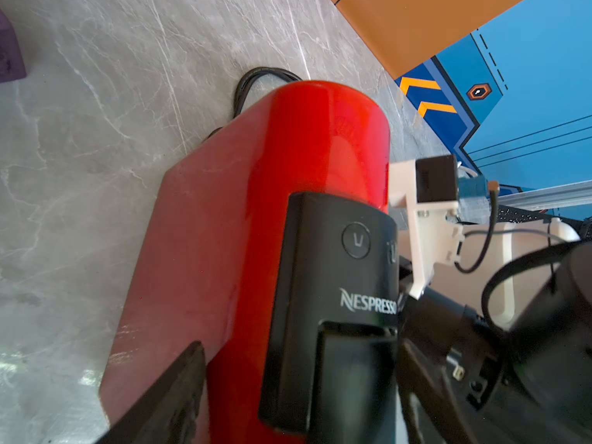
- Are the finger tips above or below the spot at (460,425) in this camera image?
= above
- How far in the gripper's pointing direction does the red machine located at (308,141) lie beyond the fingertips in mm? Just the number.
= 43
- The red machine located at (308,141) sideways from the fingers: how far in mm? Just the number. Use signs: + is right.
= 3
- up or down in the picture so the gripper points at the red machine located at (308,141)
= up
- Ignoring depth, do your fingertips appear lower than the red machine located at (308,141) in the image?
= yes
